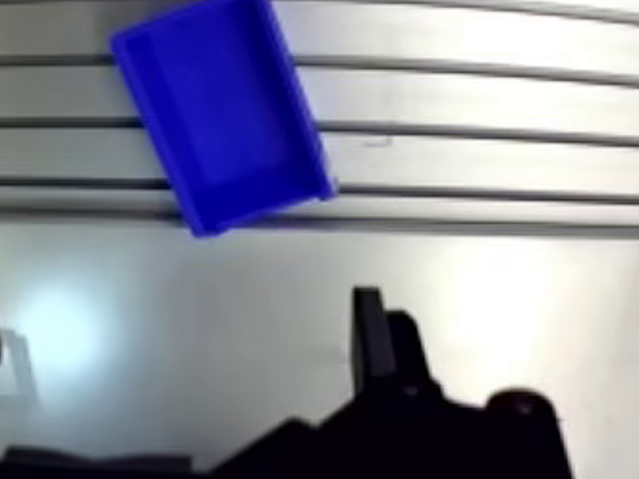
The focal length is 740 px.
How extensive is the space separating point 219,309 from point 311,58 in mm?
220

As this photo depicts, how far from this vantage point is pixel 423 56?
52.9 centimetres

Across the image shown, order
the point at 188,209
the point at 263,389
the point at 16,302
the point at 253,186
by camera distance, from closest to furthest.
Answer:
the point at 188,209 → the point at 253,186 → the point at 16,302 → the point at 263,389

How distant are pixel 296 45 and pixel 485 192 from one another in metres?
0.19

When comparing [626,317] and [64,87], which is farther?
[626,317]

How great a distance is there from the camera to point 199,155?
0.56 m

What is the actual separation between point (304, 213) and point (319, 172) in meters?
0.09

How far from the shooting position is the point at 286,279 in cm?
59.7

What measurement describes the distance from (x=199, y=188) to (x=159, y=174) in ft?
0.14

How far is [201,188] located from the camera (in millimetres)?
557

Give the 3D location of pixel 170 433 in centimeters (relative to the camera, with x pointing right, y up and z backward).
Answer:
(-13.9, -18.3, -67.0)

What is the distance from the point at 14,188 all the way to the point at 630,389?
1.920 feet

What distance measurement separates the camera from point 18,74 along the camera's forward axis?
0.53 m

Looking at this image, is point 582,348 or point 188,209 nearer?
point 188,209

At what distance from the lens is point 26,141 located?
0.55 meters

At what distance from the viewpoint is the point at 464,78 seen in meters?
0.54

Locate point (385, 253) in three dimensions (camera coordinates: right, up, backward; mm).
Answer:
(52, -12, -592)

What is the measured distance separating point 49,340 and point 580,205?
47.0 cm

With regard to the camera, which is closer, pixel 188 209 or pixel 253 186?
pixel 188 209

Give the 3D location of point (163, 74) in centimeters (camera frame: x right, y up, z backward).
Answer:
(-11.5, 12.2, -52.9)

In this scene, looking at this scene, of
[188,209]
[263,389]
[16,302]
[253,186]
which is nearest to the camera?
[188,209]

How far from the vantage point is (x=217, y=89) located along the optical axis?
53.7 centimetres

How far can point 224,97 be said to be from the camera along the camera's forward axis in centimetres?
54.0
